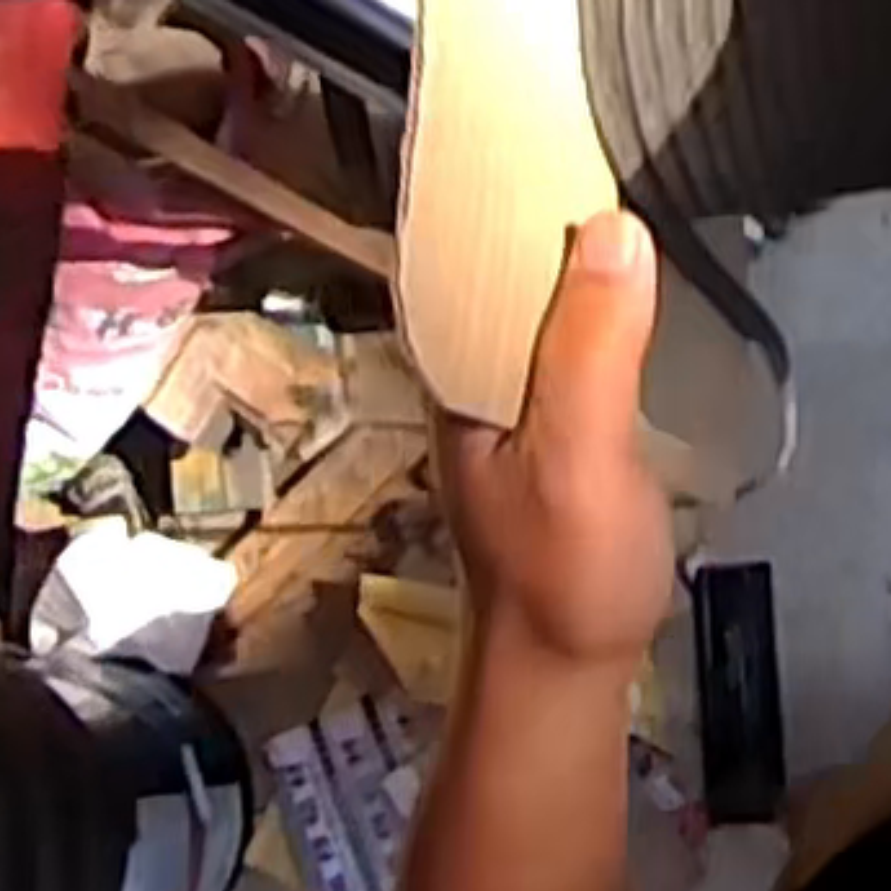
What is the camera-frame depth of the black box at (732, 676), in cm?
163.3
